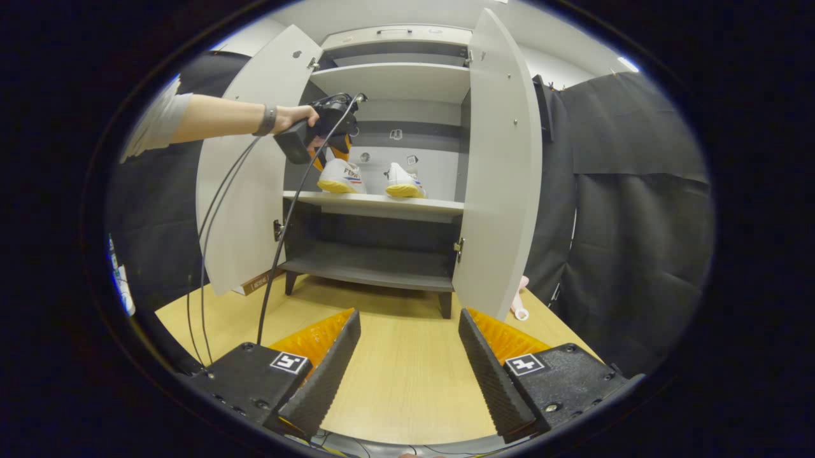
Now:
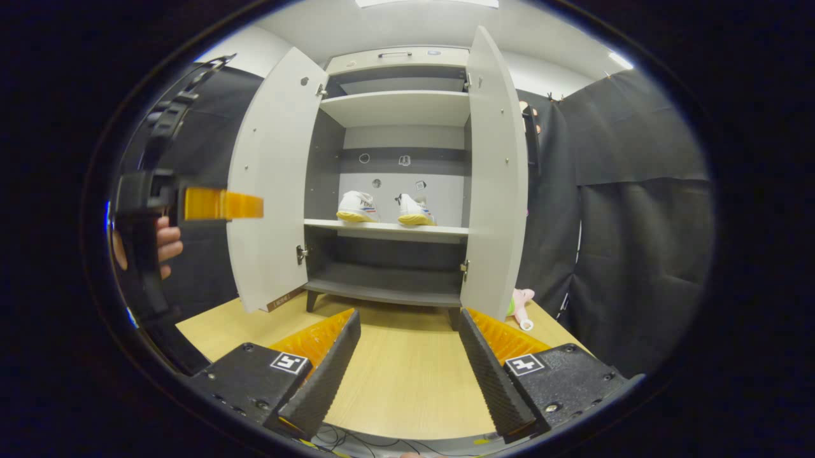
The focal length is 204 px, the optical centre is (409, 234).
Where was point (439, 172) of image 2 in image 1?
[433, 148]
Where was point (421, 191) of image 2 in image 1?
[413, 166]
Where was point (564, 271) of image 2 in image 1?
[557, 260]
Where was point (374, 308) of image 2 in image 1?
[357, 291]
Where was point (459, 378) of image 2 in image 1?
[451, 372]
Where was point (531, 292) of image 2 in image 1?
[526, 280]
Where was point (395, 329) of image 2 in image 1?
[380, 314]
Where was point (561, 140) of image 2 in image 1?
[561, 129]
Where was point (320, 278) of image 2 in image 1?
[300, 258]
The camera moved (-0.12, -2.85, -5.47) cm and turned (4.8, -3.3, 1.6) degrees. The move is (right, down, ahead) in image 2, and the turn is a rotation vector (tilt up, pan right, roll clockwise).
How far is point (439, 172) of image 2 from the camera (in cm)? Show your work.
Match in image 1: (433, 148)
Lens distortion: too large to triangulate
Estimated depth ≈ 73.5 cm
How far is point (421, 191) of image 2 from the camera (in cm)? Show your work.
Match in image 1: (413, 166)
Lens distortion: too large to triangulate
Estimated depth ≈ 75.6 cm
